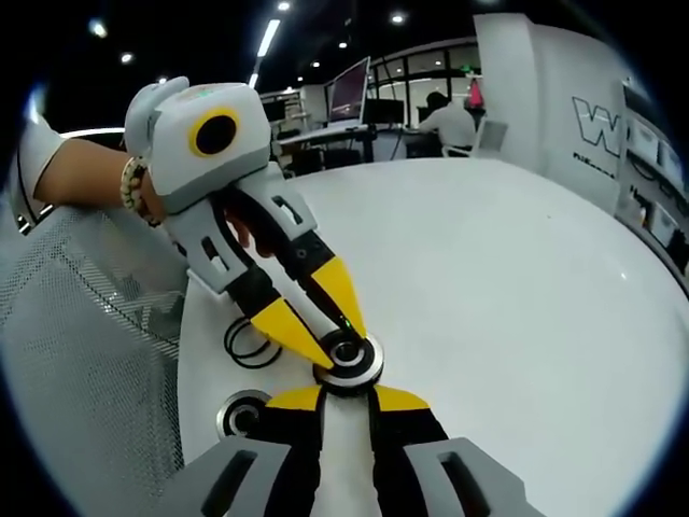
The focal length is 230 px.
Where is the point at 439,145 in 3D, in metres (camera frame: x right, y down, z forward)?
(0.790, -1.079, 1.626)

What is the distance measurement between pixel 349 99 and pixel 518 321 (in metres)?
0.757

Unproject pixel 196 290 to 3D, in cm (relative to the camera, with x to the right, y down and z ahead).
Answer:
(-16.7, 2.1, 21.2)

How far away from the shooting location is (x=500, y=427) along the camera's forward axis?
0.300 feet

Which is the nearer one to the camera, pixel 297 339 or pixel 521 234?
pixel 297 339

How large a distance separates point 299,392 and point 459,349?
0.369 feet

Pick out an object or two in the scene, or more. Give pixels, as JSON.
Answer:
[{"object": "wall", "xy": [600, 125]}]

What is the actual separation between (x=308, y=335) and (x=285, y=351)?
4.9 centimetres

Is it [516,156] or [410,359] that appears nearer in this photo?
[410,359]

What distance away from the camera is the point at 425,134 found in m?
1.594

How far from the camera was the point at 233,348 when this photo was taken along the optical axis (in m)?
0.155

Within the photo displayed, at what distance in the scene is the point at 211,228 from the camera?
10.7 centimetres

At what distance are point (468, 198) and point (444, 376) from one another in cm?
34.5

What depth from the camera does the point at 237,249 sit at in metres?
0.116

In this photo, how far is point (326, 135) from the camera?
57.6 cm

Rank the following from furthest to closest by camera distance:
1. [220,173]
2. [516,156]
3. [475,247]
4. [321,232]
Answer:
[516,156]
[321,232]
[475,247]
[220,173]

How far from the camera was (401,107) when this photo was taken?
6.683 ft

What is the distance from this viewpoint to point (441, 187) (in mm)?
401
